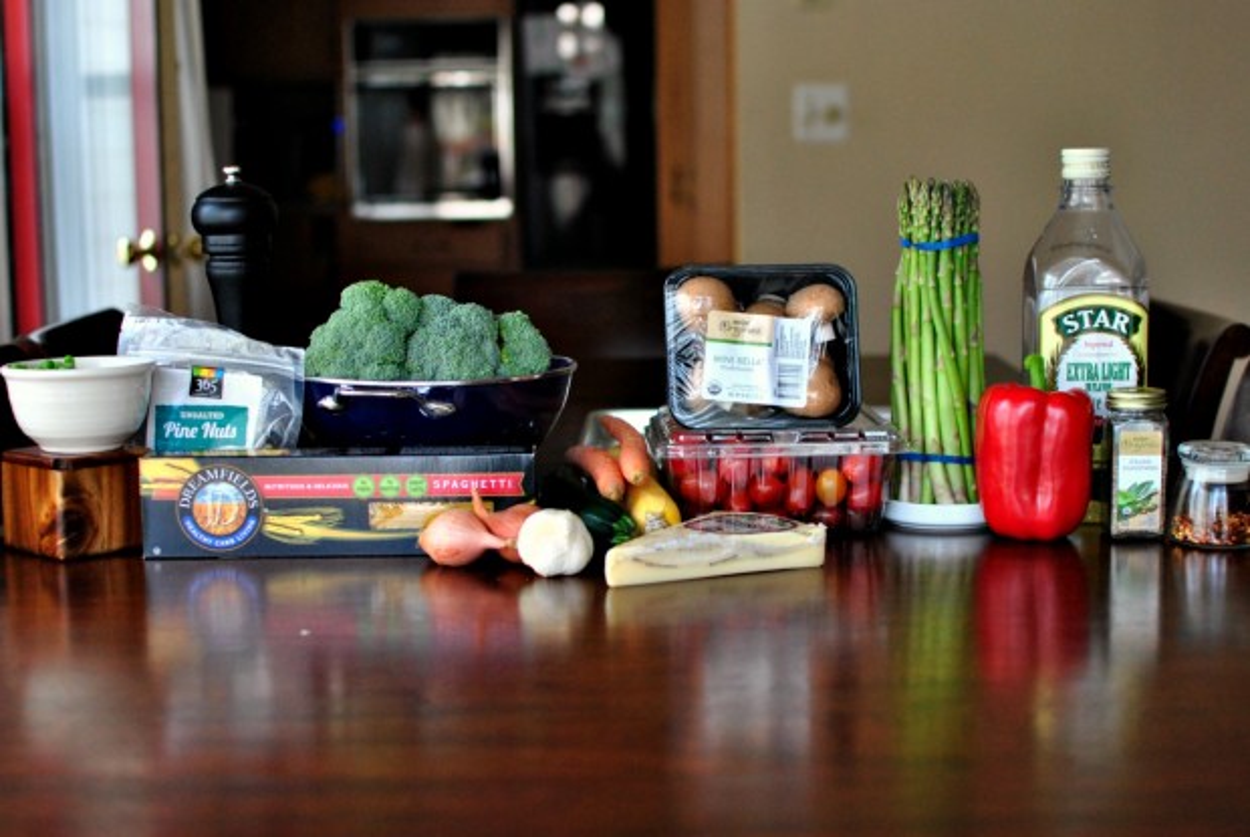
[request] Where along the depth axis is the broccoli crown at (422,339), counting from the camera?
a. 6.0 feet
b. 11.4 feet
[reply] a
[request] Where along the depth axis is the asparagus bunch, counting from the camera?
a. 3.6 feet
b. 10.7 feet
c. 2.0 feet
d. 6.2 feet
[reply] d
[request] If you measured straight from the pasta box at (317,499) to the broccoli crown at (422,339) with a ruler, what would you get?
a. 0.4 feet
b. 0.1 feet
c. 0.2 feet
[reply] a
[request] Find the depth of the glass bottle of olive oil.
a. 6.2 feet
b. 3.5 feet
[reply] a
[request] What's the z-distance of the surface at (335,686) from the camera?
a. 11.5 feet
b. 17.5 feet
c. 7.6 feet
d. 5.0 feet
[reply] d
